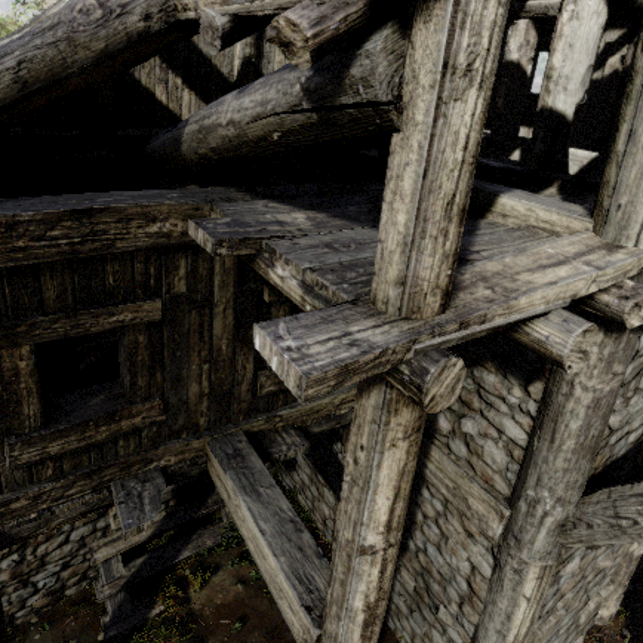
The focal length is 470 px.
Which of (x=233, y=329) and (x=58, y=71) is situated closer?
(x=58, y=71)

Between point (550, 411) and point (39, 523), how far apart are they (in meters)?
4.82

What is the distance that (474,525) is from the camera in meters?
5.33

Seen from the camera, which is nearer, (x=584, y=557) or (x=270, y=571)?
(x=270, y=571)

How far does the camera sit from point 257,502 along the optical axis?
476 cm

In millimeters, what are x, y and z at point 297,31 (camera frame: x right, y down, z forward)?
(-101, -1201, 1838)

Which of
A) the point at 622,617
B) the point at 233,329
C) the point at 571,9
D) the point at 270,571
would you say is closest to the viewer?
the point at 270,571

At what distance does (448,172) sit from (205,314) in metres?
3.20

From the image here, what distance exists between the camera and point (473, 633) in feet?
19.1

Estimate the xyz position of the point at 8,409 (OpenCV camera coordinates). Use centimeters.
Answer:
(-268, 73, 412)

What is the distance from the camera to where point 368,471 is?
2.94m

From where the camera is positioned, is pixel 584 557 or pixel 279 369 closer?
pixel 279 369

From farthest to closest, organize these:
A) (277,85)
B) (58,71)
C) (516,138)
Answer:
(516,138) > (58,71) > (277,85)

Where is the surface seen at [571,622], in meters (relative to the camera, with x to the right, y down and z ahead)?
(3.19, 3.80, 6.59)

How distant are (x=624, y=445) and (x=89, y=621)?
8045 mm

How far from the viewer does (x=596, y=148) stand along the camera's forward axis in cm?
985

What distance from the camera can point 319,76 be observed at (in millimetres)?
2296

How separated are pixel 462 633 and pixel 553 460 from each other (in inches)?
114

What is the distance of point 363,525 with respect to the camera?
3123 millimetres

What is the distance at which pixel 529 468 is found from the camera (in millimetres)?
4591

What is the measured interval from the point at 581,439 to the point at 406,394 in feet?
8.43

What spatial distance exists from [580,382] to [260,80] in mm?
3420

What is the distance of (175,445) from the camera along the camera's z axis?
205 inches
